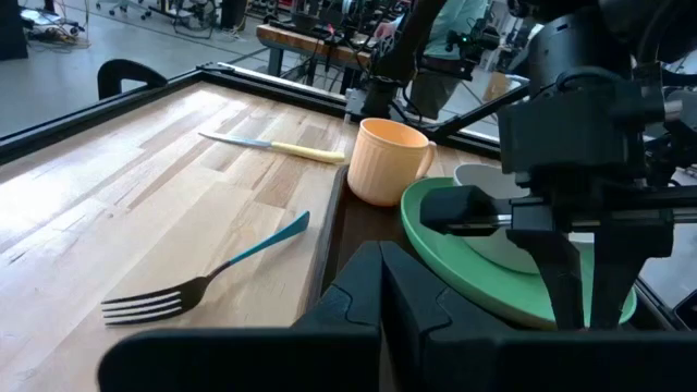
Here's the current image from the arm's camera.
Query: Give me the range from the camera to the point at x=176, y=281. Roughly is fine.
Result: roughly 28 centimeters
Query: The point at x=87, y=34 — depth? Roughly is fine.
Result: roughly 358 centimeters
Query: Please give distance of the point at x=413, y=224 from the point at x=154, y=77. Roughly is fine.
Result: roughly 50 centimeters
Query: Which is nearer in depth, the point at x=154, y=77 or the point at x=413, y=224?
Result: the point at x=413, y=224
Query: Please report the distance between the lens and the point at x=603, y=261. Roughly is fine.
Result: roughly 18 centimeters
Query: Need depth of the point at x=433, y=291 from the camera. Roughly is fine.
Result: roughly 7 centimeters
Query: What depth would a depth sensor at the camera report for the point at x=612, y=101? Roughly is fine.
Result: roughly 15 centimeters
